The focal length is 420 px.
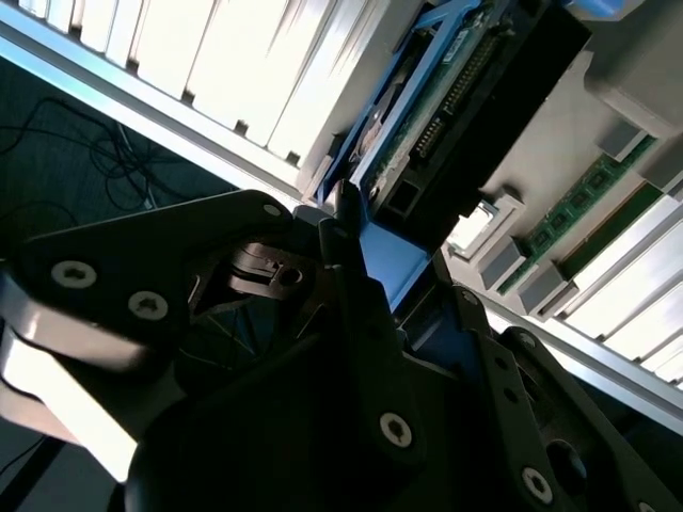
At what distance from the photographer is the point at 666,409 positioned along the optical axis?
36.6cm

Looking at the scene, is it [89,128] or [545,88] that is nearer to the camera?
[545,88]

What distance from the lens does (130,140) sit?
1.176 meters

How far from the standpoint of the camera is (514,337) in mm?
115

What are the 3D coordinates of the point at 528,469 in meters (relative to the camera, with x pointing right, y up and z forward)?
(0.031, -0.036, 0.069)

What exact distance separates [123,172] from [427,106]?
1295 millimetres

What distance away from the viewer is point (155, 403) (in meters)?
0.066

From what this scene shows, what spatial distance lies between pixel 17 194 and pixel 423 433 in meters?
1.609

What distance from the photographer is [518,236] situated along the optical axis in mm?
287

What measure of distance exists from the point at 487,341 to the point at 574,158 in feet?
0.687

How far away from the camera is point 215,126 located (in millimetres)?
286

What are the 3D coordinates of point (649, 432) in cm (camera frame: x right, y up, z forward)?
(109.1, -63.1, 147.6)

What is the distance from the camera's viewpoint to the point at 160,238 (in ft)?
0.272

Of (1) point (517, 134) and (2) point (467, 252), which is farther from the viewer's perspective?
(2) point (467, 252)

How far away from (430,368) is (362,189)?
0.080 m

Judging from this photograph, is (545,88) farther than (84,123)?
No

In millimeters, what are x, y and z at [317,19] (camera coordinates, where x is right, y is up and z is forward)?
(-14, 138, 247)

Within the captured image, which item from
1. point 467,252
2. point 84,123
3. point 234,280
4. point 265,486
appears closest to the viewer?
point 265,486

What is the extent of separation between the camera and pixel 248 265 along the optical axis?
106mm

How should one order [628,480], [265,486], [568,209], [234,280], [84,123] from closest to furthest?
[265,486] → [628,480] → [234,280] → [568,209] → [84,123]

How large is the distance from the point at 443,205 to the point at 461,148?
0.017 metres

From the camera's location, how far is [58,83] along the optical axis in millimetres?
283

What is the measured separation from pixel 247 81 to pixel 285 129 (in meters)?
0.038
